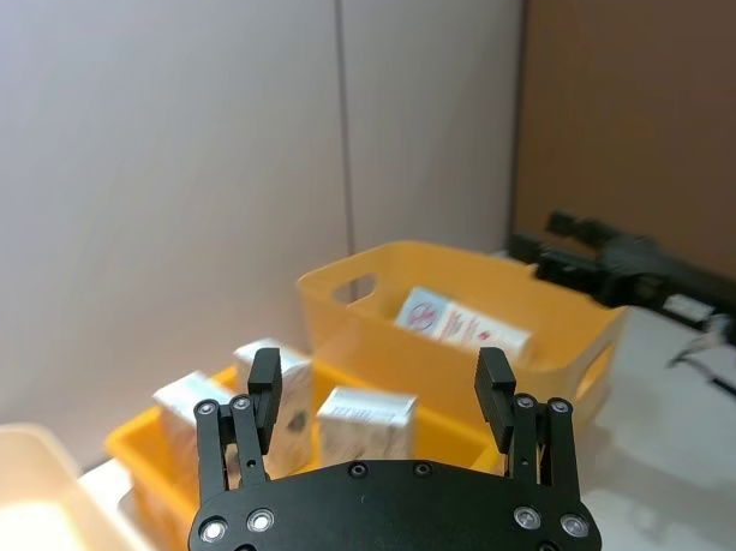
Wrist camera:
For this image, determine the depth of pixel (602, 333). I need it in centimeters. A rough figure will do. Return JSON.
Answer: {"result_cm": 38}
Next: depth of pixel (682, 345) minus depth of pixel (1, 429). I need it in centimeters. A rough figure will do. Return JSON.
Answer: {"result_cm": 25}
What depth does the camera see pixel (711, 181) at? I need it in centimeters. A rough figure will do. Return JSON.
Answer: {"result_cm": 70}
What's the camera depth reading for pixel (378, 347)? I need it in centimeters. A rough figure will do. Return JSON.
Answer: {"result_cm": 43}
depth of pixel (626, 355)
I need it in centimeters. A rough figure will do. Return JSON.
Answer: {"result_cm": 58}
